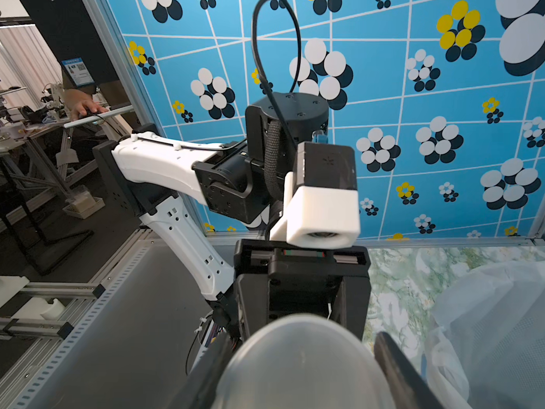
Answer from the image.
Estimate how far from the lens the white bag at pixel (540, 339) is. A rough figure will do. About 33 cm
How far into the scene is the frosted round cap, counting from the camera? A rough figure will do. About 7 cm
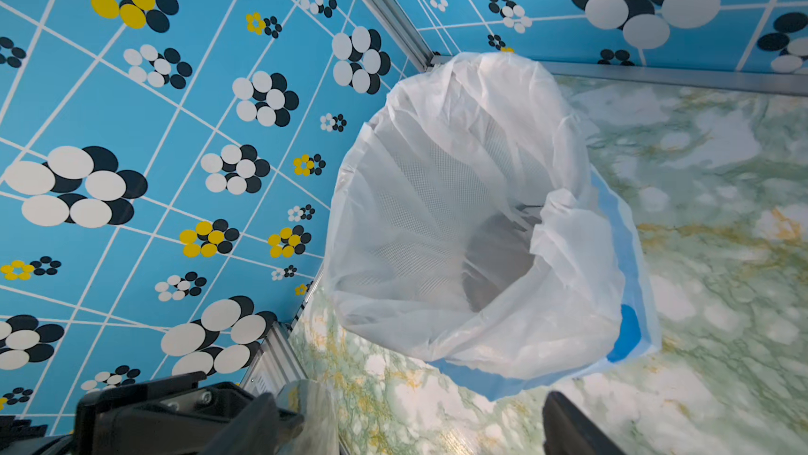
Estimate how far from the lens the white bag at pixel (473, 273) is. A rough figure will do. About 47 cm
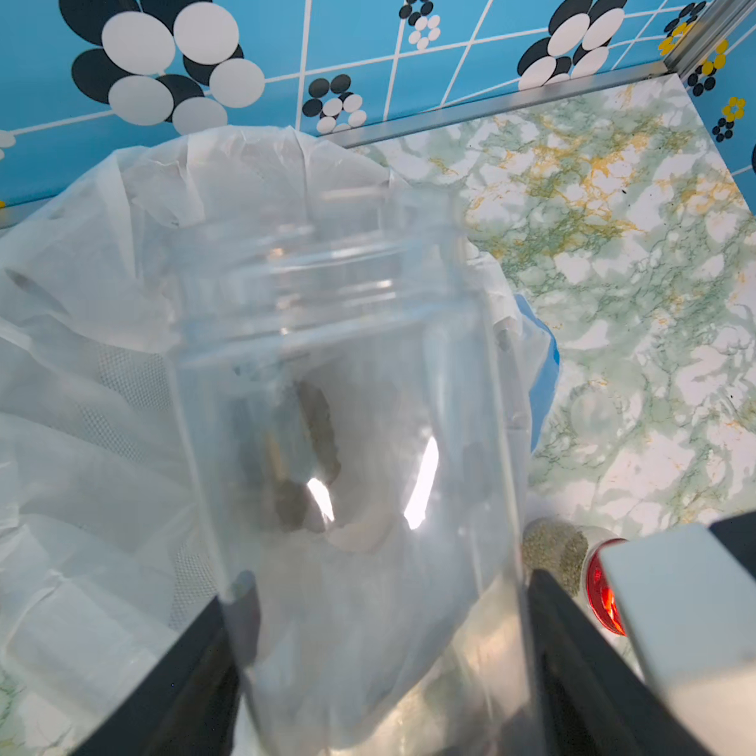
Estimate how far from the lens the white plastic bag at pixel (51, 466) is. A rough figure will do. About 17 cm
